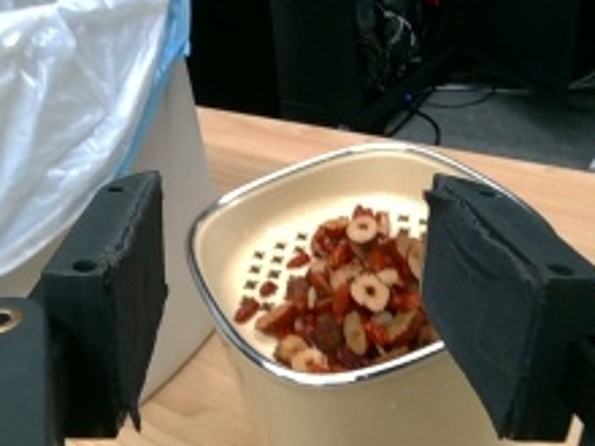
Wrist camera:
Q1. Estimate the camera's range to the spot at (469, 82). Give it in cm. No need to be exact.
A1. 213

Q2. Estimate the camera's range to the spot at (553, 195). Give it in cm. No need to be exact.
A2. 48

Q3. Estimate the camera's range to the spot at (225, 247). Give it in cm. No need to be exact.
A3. 30

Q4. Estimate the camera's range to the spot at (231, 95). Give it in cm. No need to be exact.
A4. 149

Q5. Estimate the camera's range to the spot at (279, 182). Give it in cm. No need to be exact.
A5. 32

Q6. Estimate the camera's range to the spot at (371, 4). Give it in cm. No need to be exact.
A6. 183

